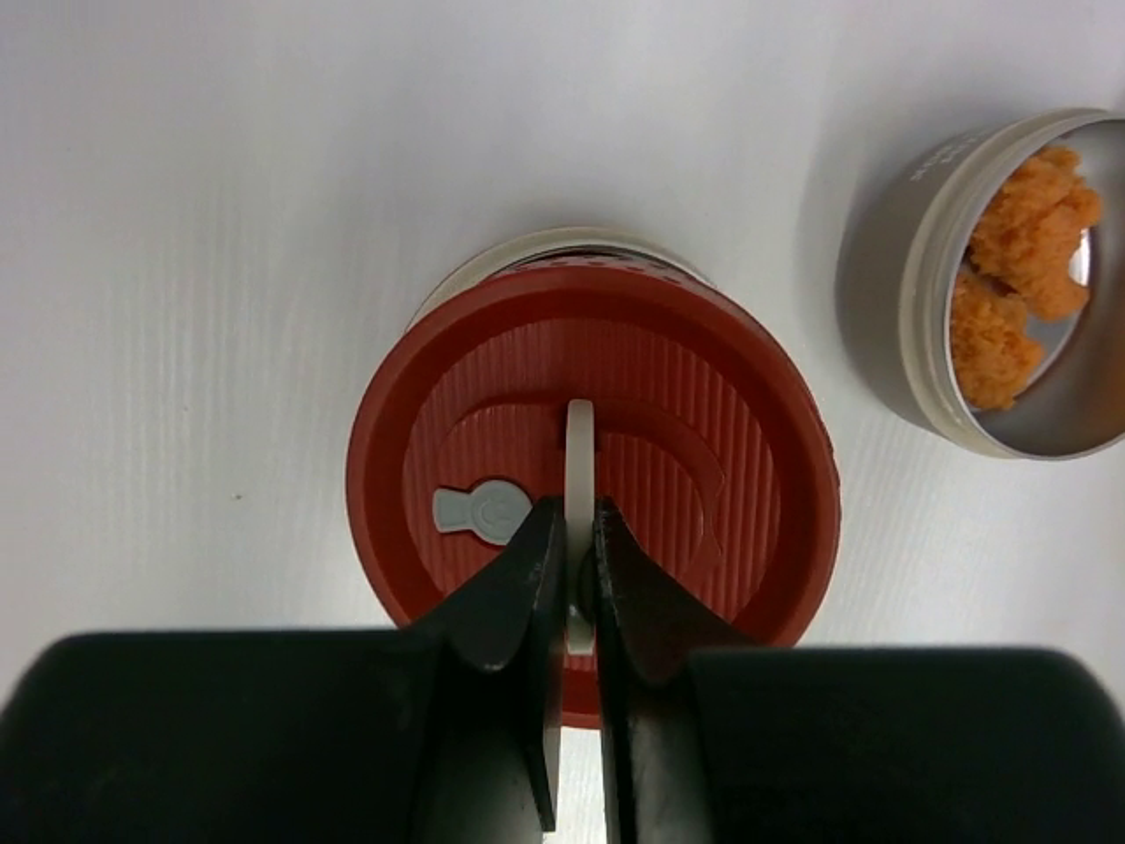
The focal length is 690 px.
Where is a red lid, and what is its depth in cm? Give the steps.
Position in the image: (716, 466)
Opposite edges: (354, 434), (831, 460)
Apparent size = sqrt((831 - 354)**2 + (460 - 434)**2) = 478 px
Real size ~ 10.5 cm
Depth = focal length * real size / apparent size = 690 * 10.5 / 478 = 15.2 cm
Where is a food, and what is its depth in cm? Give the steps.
Position in the image: (1025, 238)
Opposite edges: (982, 408), (1068, 150)
Apparent size = sqrt((1068 - 982)**2 + (408 - 150)**2) = 272 px
Real size ~ 8.8 cm
Depth = focal length * real size / apparent size = 690 * 8.8 / 272 = 22.3 cm
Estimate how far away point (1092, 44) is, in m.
0.251
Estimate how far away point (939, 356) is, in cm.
21.2
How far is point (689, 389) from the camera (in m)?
0.150
